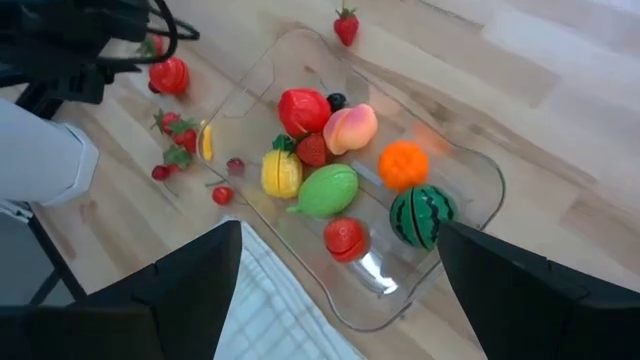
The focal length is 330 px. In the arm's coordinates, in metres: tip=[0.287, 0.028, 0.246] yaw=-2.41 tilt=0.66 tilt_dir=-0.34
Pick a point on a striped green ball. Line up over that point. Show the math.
Striped green ball: pixel (420, 216)
Where the gripper would land: (409, 244)
Error right in the image ≈ 0.011 m
Error up in the image ≈ 0.023 m
Image right, in the arm's axes = (cos(yaw), sin(yaw)) = (cos(-2.41), sin(-2.41)) = (-0.744, -0.668)
Image up, in the arm's axes = (-sin(yaw), cos(yaw)) = (0.668, -0.744)
Move = error right × image right + error up × image up = 0.011 × (-0.744, -0.668) + 0.023 × (0.668, -0.744) = (0.007, -0.024) m
New position = tip + move = (0.287, 0.028) + (0.007, -0.024) = (0.294, 0.004) m
Length of the move = √(0.007² + (-0.024)²) = 0.025 m
Lined up already (within 0.02 m)? 0.025 ≥ 0.02, so no
